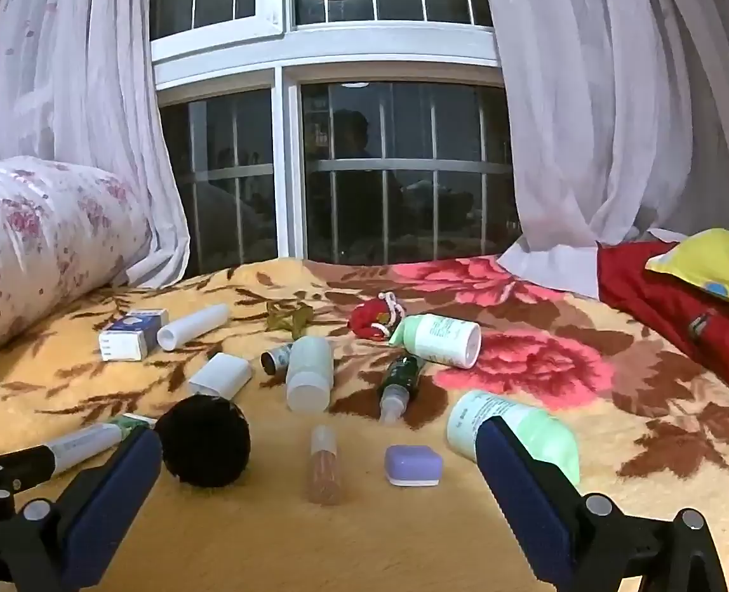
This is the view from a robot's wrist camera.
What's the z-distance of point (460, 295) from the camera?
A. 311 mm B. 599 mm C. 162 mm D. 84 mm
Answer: B
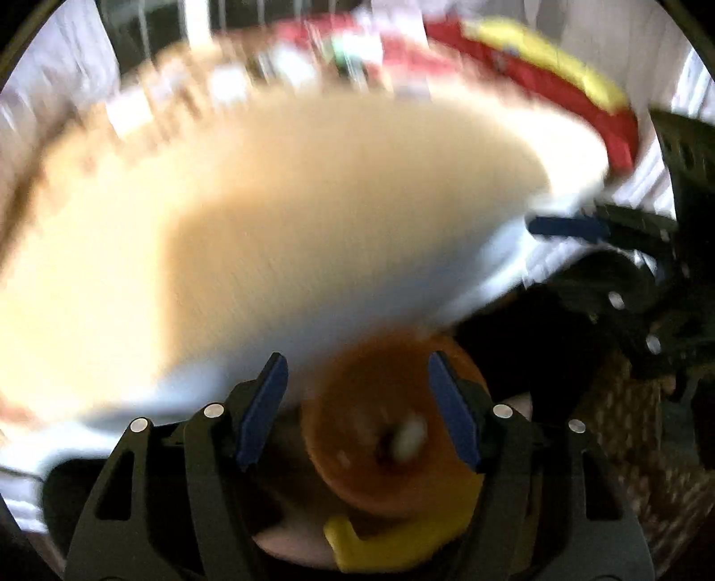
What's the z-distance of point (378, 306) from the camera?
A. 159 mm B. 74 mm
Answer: A
